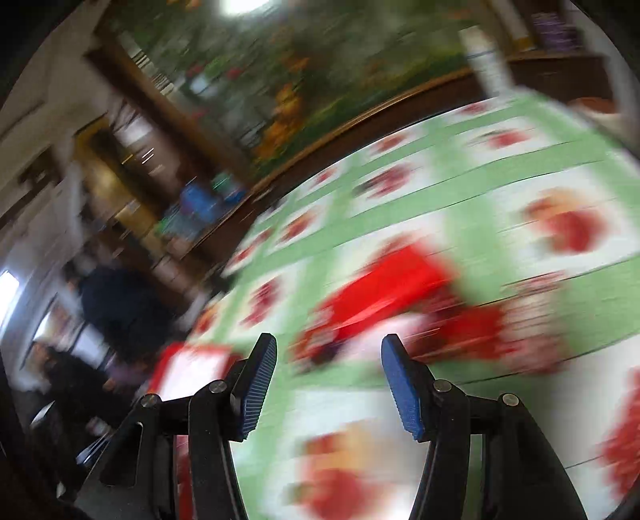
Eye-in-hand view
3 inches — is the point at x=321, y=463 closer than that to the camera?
Nope
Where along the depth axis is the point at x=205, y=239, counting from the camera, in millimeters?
Maybe 1698 millimeters.
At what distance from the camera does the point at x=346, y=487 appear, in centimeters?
It's roughly 12.6 centimeters from the lens.
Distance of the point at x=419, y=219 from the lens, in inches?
Depth: 10.5 inches.
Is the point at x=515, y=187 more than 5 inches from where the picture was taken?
Yep
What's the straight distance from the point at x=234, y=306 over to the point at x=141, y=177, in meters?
My estimate is 2.248 meters.
